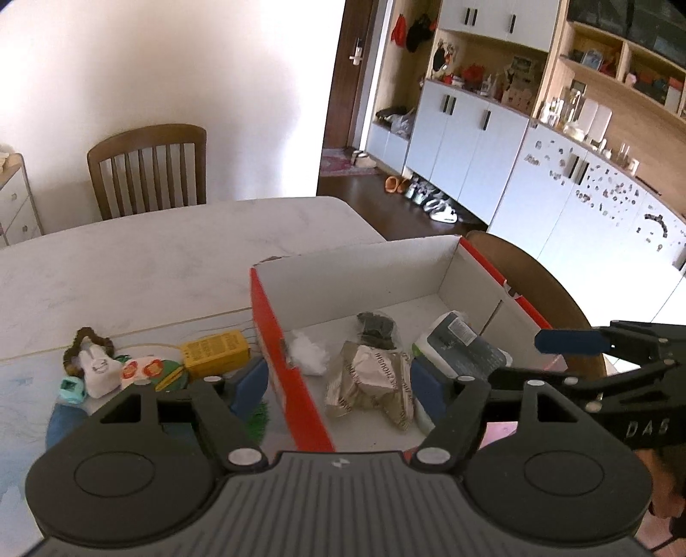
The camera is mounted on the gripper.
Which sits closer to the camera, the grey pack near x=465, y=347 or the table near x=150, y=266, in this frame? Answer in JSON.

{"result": "grey pack"}

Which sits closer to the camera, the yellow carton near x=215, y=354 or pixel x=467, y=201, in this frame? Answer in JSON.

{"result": "yellow carton near x=215, y=354"}

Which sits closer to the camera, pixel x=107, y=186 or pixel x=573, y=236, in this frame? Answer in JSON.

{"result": "pixel x=107, y=186"}

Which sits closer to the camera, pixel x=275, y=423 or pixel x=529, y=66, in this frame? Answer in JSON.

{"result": "pixel x=275, y=423"}

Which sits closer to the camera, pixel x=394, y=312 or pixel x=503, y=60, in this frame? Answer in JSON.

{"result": "pixel x=394, y=312"}

